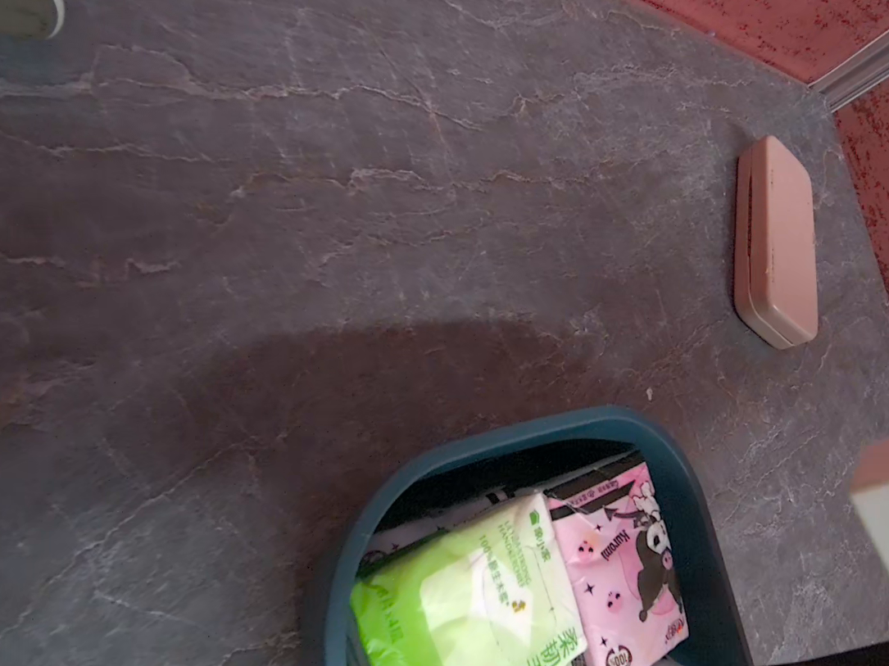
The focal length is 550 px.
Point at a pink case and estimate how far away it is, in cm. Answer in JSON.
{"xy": [774, 217], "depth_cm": 42.5}
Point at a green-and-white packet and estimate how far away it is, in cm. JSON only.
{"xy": [469, 620], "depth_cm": 16.4}
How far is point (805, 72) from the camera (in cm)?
66.5
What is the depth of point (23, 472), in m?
0.158
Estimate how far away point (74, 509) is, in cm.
16.3
